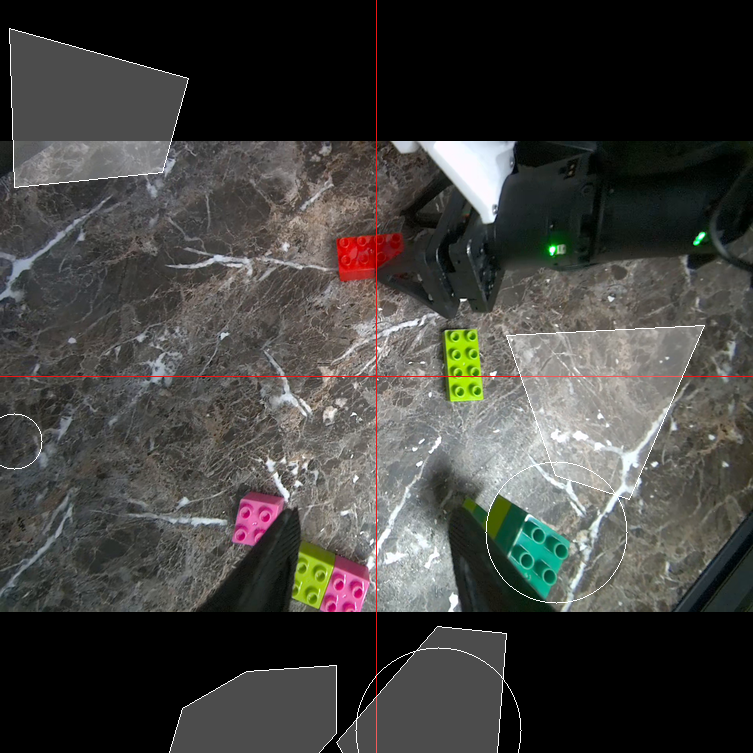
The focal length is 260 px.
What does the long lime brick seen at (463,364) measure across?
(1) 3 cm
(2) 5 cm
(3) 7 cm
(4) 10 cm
1
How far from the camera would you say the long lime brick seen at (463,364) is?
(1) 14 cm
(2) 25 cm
2
